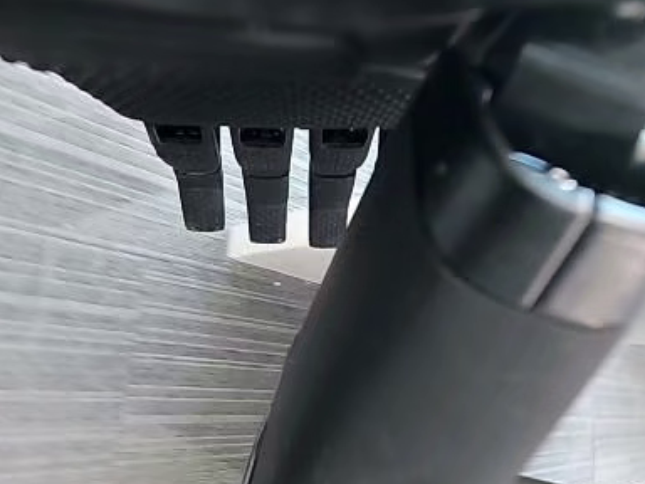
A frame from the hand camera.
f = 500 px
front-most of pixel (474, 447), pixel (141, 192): pixel (474, 447)
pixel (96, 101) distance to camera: 70 cm
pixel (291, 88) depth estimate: 6 cm
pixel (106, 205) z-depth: 69 cm
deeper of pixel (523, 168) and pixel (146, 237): pixel (146, 237)
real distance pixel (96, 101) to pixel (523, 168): 76 cm
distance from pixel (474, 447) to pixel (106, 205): 72 cm
